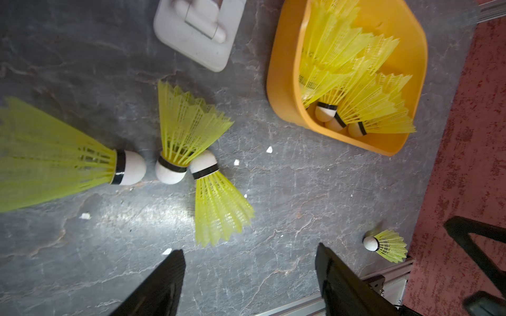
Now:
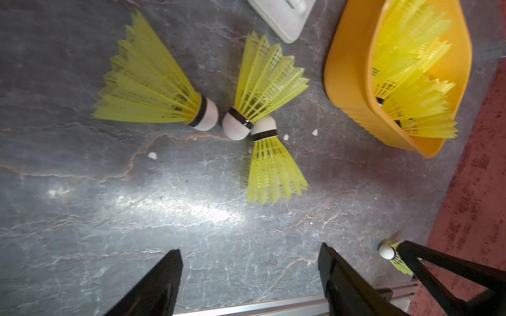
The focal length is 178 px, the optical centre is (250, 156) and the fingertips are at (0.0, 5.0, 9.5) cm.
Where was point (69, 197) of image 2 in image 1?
[0, 277]
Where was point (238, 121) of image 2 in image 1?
[167, 168]
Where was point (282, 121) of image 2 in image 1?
[228, 148]
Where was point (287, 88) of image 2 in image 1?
[207, 131]
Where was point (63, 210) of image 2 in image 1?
out of view
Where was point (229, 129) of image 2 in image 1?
[161, 176]
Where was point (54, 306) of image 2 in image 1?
out of view
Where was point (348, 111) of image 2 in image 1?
[298, 124]
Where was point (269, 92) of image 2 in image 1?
[188, 139]
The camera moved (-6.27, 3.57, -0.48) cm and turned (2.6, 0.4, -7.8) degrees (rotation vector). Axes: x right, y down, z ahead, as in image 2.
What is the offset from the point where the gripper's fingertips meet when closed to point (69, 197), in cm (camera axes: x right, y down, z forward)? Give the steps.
In image 1: (0, 277)
Lens distortion: small
Without the rotation = (0, 277) rotated by (-2.6, -0.4, 7.8) degrees = (-26, 253)
Shift in x = -26 - 69 = -95 px
Pixels from centre = -26 - 250 = -276 px
Depth = (focal length * move right - pixels from centre * move ahead) / shift = (178 * (-6.27) - (-276) * (-0.48)) / (-95) = (-1116.06 - 132.48) / (-95) = -1248.54 / (-95) = 13.1 cm
Right of the camera ≈ -13.4 cm
Down from the camera ≈ 2.8 cm
Offset = (right, down, depth) - fingertips = (-13.4, 2.8, 13.1) - (0.0, 5.0, 9.5) = (-13.4, -2.2, 3.6) cm
Between the fingers? no
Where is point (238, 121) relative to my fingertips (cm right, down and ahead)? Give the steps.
In image 1: (167, 168)
Lens distortion: small
Without the rotation = (167, 168) rotated by (-2.6, -0.4, 7.8) degrees = (164, 165)
Shift in x = 164 - 238 = -74 px
Pixels from centre = 164 - 250 = -86 px
Depth = (focal length * move right - pixels from centre * move ahead) / shift = (178 * (-6.27) - (-86) * (-0.48)) / (-74) = (-1116.06 - 41.28) / (-74) = -1157.34 / (-74) = 15.6 cm
Right of the camera ≈ -1.0 cm
Down from the camera ≈ -2.9 cm
Offset = (right, down, depth) - fingertips = (-1.0, -2.9, 15.6) - (0.0, 5.0, 9.5) = (-1.0, -7.9, 6.1) cm
Between the fingers? no
